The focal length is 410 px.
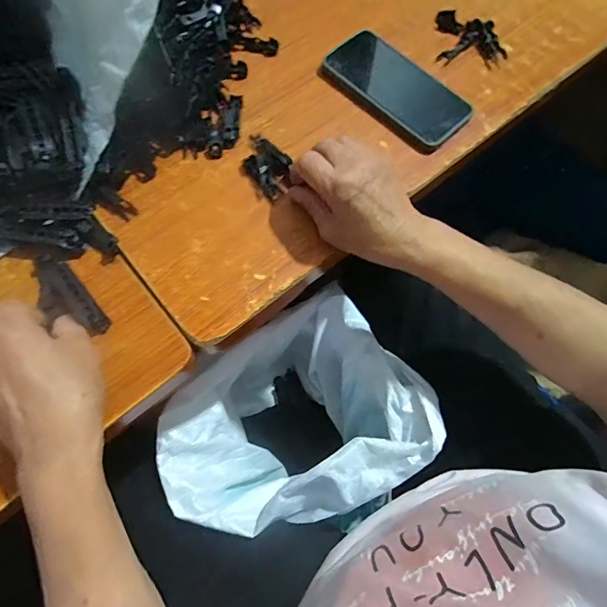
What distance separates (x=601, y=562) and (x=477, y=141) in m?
0.38

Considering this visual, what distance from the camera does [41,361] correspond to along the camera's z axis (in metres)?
0.27

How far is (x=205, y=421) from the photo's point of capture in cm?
48.3

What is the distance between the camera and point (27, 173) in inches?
14.61

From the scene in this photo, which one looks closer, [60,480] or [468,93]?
[60,480]

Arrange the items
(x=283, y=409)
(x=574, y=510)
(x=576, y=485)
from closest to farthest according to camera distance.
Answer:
(x=574, y=510)
(x=576, y=485)
(x=283, y=409)

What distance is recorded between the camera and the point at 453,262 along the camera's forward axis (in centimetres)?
34.3

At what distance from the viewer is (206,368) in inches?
19.43

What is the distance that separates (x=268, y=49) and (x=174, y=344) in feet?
1.17

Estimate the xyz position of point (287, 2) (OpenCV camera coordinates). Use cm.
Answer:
(-2.0, -37.1, 50.7)

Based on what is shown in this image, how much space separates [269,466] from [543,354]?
36.2 centimetres

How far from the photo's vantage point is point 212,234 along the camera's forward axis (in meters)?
0.39

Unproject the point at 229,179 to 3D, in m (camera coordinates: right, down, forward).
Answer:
(-0.074, -0.123, 0.409)

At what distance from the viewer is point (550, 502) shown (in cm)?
25.1

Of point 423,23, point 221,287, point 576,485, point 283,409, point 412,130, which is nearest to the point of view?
point 576,485

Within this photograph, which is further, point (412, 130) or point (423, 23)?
point (423, 23)

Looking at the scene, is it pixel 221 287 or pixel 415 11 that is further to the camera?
pixel 415 11

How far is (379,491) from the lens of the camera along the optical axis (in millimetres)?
413

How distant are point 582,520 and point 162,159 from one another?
439mm

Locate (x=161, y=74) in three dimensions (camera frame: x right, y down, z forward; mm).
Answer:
(-138, -223, 399)

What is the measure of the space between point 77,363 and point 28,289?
0.429 feet

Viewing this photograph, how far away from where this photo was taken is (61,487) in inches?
10.03
